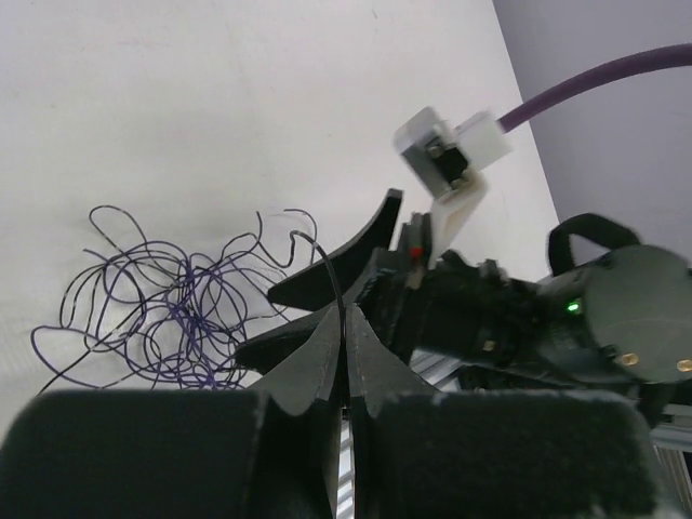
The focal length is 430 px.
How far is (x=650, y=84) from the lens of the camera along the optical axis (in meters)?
0.626

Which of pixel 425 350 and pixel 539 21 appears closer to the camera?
pixel 425 350

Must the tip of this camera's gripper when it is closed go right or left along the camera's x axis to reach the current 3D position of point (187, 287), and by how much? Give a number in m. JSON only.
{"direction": "left", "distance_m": 0.126}

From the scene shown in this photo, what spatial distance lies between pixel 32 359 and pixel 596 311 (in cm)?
35.6

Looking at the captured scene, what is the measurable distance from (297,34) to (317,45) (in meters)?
0.026

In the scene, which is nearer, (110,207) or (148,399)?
(148,399)

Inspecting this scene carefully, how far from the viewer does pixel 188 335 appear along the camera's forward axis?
0.365 m

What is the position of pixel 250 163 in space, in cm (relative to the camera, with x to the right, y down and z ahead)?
(-8.4, -10.7, 41.9)

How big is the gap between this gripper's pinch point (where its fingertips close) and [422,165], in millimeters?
94

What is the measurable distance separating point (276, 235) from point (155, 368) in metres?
0.163

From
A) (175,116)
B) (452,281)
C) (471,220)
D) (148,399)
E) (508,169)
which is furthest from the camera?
(508,169)

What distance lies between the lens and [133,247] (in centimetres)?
35.1

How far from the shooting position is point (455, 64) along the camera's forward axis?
636 mm

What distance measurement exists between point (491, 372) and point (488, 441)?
551 millimetres

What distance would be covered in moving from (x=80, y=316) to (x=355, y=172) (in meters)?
0.311

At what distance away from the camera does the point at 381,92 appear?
536 mm

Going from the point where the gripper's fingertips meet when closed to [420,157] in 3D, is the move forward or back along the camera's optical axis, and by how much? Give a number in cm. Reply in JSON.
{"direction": "forward", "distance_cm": 4.7}

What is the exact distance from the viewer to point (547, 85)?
2.441 ft

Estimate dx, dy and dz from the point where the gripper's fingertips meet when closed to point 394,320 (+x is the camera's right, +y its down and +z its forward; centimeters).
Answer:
(3.0, 0.6, 5.0)

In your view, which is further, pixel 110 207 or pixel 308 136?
pixel 308 136

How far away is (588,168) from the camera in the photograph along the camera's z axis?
28.54 inches

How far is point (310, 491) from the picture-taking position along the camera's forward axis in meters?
0.060

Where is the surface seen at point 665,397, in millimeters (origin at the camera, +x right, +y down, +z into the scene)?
(133, 50, 163)

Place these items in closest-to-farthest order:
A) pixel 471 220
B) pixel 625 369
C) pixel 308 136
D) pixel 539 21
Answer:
pixel 625 369 < pixel 308 136 < pixel 471 220 < pixel 539 21

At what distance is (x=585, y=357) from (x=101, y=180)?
0.362 meters

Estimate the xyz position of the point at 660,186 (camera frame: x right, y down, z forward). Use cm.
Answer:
(52.0, -13.6, 64.7)

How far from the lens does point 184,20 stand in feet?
1.341
